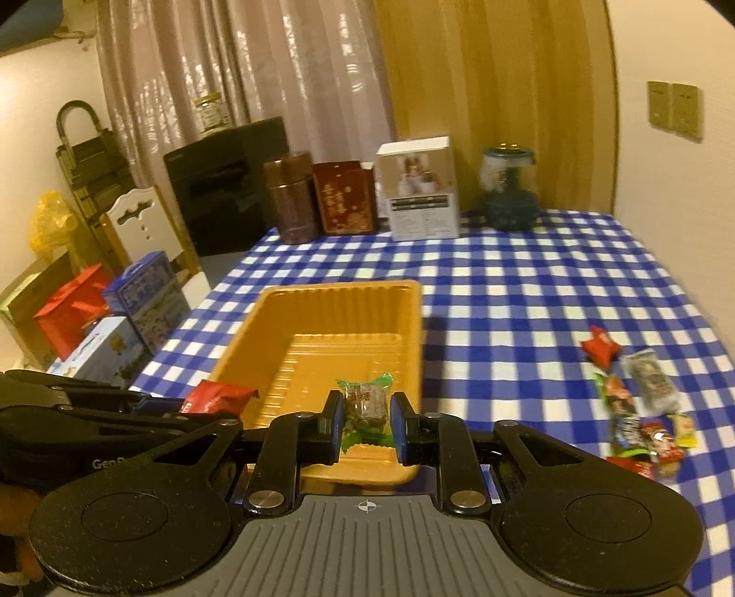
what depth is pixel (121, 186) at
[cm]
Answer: 172 cm.
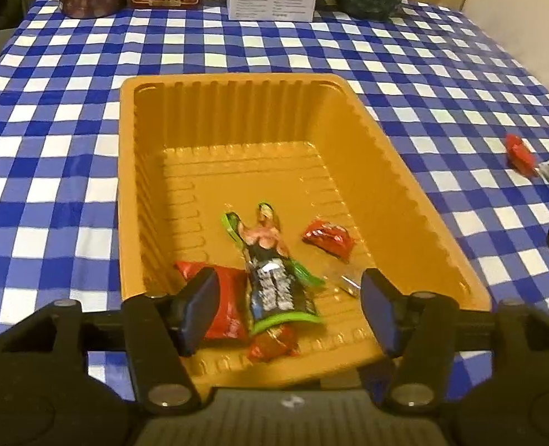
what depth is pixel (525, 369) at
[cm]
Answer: 6 cm.
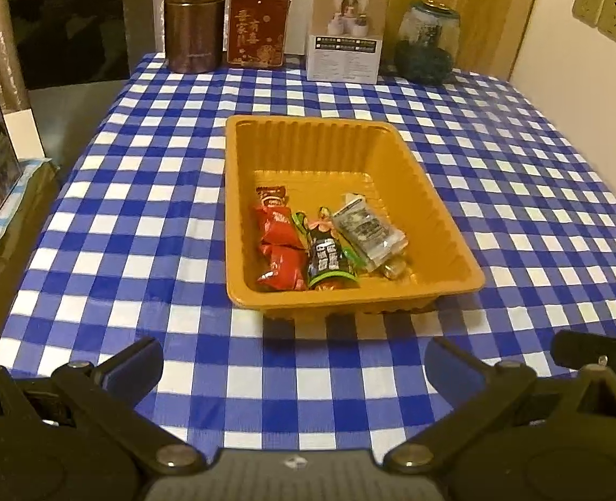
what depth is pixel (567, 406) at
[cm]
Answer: 7 cm.
